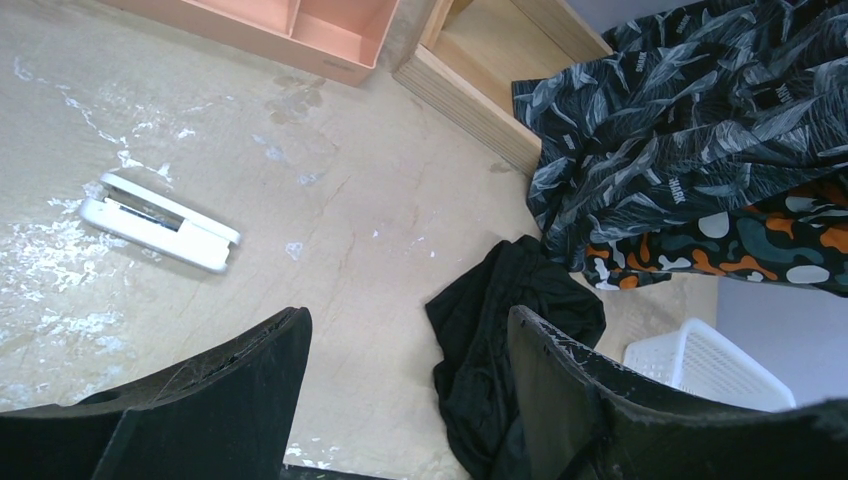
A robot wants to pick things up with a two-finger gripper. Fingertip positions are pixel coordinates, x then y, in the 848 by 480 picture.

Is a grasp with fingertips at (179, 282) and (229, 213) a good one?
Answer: Yes

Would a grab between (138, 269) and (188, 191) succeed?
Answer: Yes

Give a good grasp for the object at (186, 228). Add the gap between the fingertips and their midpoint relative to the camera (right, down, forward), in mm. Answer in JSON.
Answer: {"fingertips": [[145, 263], [182, 196]], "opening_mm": 60, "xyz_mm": [-211, -12, 338]}

